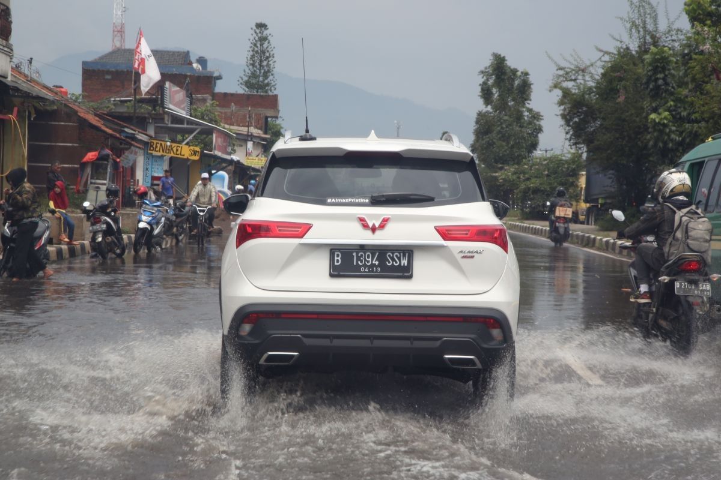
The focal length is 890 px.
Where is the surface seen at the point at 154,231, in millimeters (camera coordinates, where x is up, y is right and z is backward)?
(171, -4041, -17547)

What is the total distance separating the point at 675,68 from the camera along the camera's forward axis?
2555 cm

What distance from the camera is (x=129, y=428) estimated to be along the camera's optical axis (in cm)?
469

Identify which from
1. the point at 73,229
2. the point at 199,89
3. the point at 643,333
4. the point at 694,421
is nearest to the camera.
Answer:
the point at 694,421

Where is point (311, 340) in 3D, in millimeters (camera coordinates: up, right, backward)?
(-520, -253, -4621)

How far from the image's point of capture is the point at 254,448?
4.33 meters

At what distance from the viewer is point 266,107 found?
7406cm

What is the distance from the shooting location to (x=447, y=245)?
4.73 m

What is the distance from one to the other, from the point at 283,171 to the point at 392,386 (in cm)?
170

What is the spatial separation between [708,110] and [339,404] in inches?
552

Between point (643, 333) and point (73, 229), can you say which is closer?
point (643, 333)

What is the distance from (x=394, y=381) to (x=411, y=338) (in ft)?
4.78

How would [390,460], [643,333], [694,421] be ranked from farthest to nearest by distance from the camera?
[643,333]
[694,421]
[390,460]

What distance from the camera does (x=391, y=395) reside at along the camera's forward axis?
5.59m

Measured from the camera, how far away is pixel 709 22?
17.9 meters

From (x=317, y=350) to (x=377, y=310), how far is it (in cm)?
37

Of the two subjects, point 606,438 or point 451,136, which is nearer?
point 606,438

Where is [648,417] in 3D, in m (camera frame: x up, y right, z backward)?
(-1.02, 1.65, -5.13)

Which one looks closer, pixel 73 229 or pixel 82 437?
pixel 82 437

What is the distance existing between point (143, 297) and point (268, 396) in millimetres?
5422

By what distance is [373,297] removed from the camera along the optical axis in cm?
465

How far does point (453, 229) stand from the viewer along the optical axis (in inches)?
187

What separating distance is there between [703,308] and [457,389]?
2.54 metres
